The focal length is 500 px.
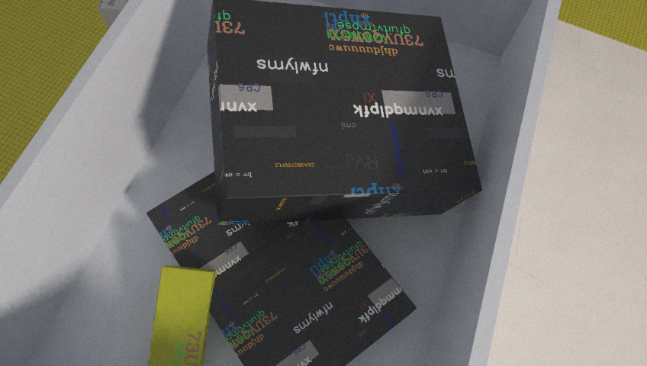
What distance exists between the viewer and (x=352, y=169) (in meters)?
0.47

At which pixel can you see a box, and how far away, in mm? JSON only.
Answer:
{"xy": [333, 114], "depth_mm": 488}

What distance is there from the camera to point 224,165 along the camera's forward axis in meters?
0.44

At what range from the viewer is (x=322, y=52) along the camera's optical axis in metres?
0.51

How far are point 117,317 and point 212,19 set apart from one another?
1.063 feet

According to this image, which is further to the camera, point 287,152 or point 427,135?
point 427,135

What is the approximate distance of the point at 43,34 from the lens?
5.256 feet

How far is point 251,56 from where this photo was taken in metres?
0.48

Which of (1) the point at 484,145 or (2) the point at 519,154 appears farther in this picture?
(1) the point at 484,145

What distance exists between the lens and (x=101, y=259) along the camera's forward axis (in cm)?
54.8

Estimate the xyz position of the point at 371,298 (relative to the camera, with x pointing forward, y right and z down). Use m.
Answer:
(0.508, 0.049, 0.117)

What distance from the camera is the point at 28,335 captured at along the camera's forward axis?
1.593 ft

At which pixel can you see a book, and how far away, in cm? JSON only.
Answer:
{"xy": [284, 282], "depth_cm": 51.2}

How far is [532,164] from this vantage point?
62.3 centimetres

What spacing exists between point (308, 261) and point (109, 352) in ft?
0.73

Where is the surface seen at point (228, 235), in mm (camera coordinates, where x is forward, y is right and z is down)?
(530, -101, 56)

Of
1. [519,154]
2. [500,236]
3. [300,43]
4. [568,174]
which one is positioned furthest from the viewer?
[568,174]

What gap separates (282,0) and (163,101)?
0.787 feet

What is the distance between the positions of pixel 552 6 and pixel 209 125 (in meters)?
0.41
